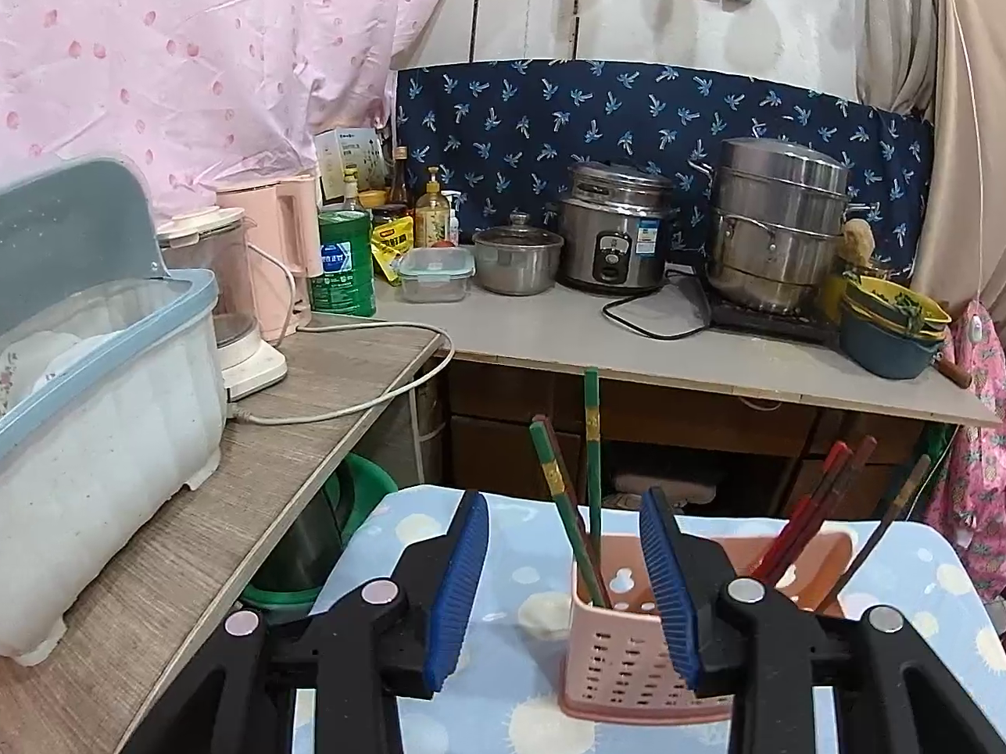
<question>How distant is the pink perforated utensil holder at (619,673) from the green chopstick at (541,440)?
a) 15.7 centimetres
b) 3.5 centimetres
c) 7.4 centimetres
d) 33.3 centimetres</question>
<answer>a)</answer>
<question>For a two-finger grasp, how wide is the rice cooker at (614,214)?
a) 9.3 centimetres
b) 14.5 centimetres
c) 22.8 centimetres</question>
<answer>c)</answer>
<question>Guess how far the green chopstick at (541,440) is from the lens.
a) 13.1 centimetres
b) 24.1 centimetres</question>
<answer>b)</answer>
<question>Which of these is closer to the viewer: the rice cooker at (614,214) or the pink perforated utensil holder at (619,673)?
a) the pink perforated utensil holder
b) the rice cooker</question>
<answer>a)</answer>
